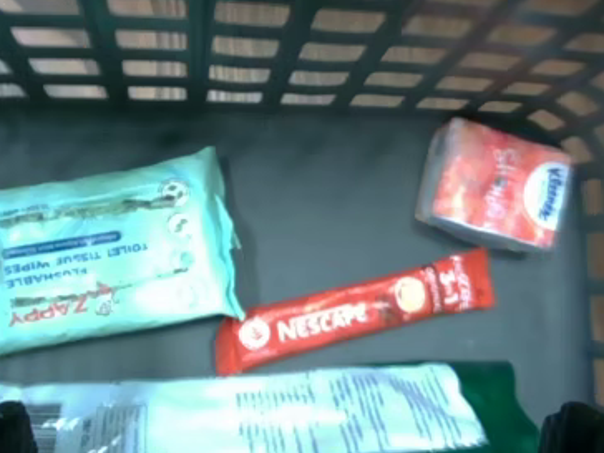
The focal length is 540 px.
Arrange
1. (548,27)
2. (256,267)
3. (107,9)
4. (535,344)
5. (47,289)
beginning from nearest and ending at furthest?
(107,9) < (548,27) < (47,289) < (256,267) < (535,344)

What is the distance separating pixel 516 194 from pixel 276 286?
0.13 m

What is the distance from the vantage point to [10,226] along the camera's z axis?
231mm

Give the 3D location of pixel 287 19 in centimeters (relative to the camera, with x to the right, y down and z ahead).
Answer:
(-0.5, -7.4, 19.5)

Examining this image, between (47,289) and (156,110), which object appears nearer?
(47,289)

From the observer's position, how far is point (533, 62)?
0.23m

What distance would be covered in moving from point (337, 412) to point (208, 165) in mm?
132

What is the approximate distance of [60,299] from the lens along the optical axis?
0.765 feet

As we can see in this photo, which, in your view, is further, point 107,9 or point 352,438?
point 352,438

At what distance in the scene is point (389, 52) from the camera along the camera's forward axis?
0.731ft

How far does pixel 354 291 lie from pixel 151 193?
11.1cm

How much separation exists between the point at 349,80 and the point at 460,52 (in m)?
0.05

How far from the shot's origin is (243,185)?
279mm

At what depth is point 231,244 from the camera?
0.844 ft

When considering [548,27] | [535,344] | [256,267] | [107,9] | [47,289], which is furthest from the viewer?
[535,344]

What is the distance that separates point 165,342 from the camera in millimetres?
264

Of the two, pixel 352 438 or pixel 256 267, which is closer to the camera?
pixel 352 438

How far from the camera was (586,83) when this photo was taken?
25.2 cm

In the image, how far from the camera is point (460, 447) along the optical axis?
23.4cm

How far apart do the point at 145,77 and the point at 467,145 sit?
0.16m

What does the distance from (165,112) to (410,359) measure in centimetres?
18.1

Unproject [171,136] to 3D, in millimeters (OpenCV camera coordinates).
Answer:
(-66, -45, 273)

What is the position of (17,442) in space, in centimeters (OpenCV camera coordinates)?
(-4.9, 3.7, 9.0)
